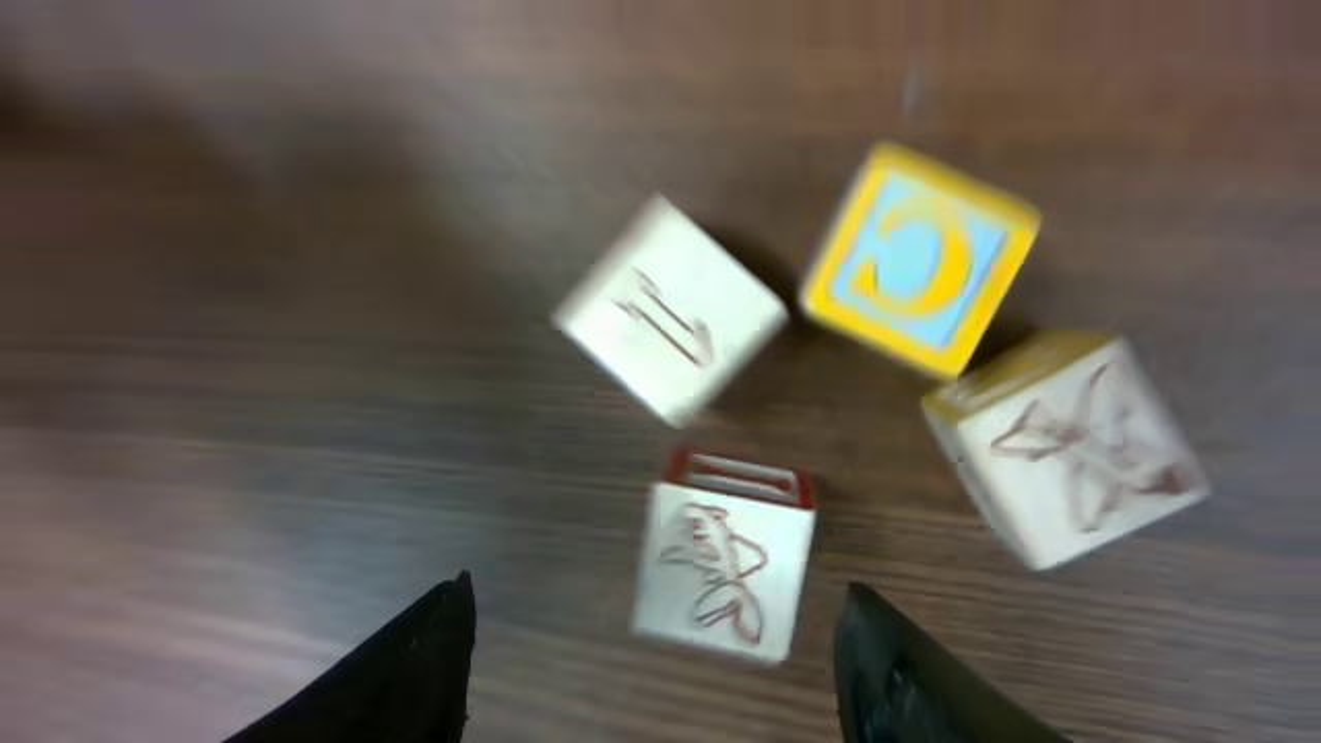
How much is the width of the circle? 1.2 inches
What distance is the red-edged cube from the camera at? 4.9 inches
